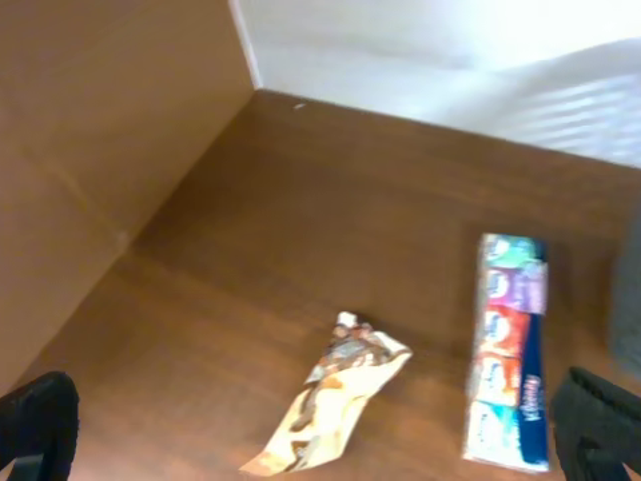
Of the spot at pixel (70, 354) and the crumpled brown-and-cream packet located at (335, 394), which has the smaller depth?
crumpled brown-and-cream packet located at (335, 394)
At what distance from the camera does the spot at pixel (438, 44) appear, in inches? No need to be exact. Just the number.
25
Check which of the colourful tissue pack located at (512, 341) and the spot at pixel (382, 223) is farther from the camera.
spot at pixel (382, 223)
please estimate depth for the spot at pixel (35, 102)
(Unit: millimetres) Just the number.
507
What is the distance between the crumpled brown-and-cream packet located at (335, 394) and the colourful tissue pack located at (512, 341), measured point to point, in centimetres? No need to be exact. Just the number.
20
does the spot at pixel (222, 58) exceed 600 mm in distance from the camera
Yes.
